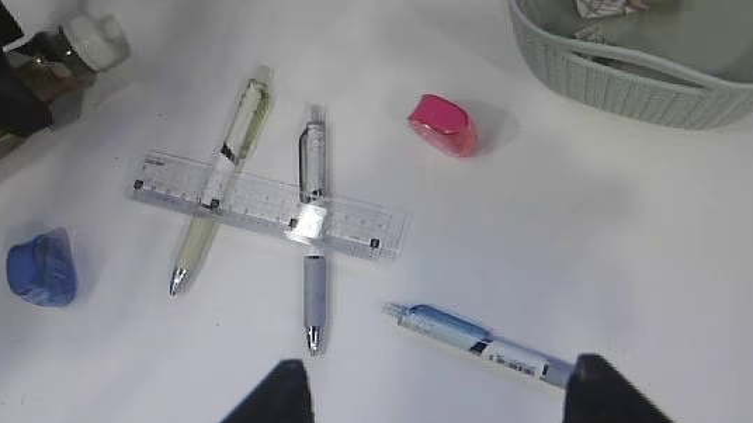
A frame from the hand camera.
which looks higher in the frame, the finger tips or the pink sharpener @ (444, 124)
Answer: the pink sharpener @ (444, 124)
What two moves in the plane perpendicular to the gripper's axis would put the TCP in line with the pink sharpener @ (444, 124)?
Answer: 1.1 centimeters to the right, 2.8 centimeters down
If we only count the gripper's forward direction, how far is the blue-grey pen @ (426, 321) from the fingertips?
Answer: 22.4 centimeters
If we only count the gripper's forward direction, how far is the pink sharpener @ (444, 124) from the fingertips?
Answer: 26.6 centimeters
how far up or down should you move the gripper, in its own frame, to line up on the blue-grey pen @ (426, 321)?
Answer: 12.7 centimeters down
